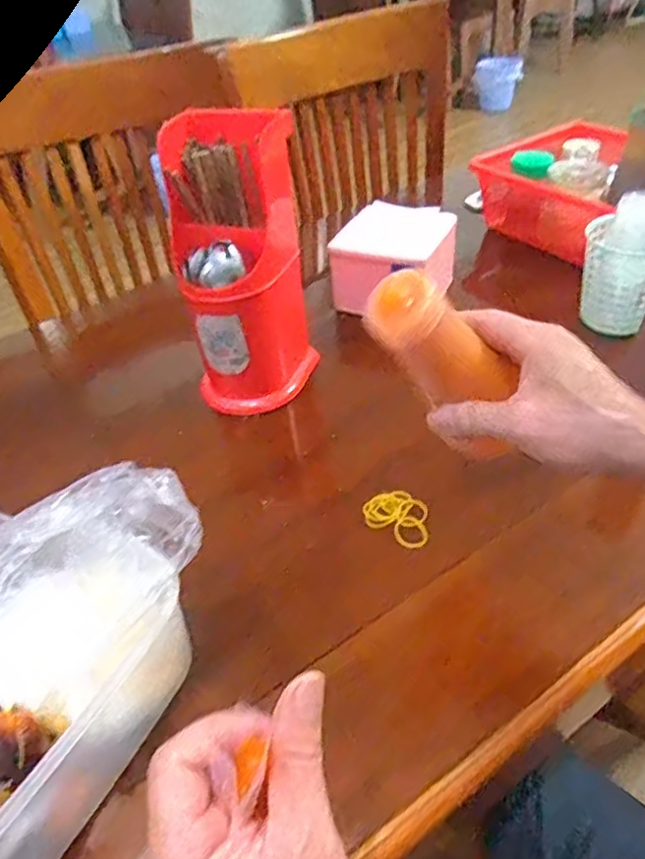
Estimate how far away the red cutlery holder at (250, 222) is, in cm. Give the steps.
Opposite edges: (221, 108), (256, 415)
Actual size ≈ 32.2 cm
Size in pixels = √((256 − 221)² + (415 − 108)²) = 309 px
Focal length ≈ 620 px
Depth = focal length × actual size ÷ size in pixels = 620 × 32.2 ÷ 309 = 64.6 cm
